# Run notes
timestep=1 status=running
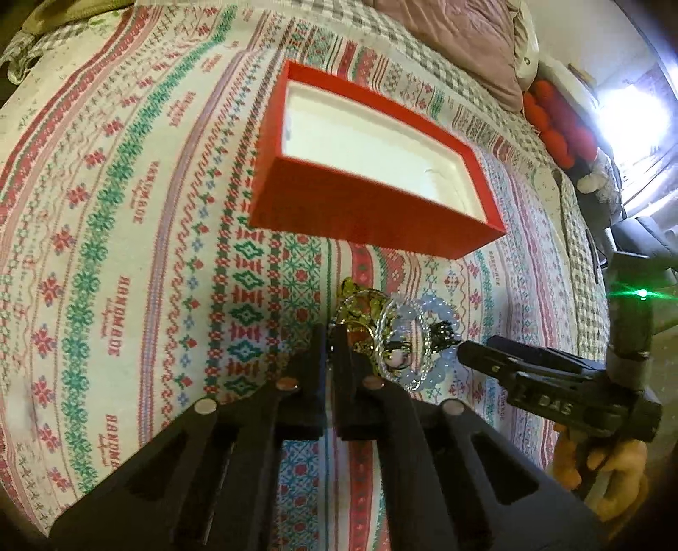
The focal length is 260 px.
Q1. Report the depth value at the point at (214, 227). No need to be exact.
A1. 13 centimeters

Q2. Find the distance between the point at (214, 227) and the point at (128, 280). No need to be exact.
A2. 5 centimeters

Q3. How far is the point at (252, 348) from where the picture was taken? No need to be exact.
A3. 12 centimeters

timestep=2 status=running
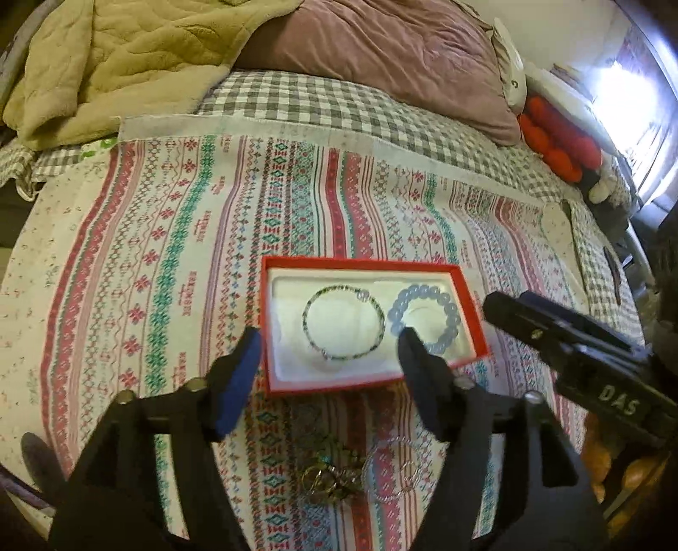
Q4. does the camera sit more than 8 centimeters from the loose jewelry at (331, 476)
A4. yes

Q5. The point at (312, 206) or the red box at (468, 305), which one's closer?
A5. the red box at (468, 305)

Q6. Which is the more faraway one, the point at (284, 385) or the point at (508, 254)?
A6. the point at (508, 254)

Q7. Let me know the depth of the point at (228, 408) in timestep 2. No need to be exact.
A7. 7 centimeters

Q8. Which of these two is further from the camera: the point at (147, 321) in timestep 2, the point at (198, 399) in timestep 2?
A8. the point at (147, 321) in timestep 2

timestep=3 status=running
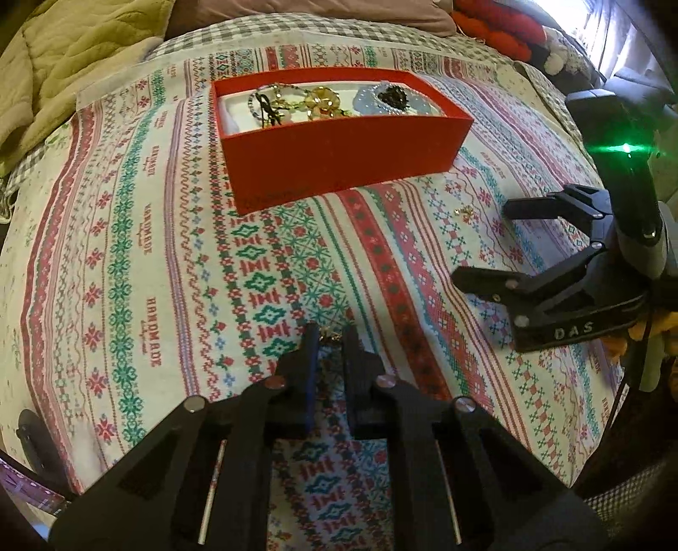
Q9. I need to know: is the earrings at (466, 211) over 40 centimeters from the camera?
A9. no

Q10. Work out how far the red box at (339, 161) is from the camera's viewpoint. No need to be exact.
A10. 14 centimeters

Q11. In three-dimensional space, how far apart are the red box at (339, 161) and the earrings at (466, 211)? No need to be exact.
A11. 11 centimeters

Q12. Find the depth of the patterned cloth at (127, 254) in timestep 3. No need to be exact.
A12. 13 centimeters

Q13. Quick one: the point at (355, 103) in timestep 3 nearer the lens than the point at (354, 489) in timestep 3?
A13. no

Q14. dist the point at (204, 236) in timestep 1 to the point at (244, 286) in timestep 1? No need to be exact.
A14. 3 centimeters

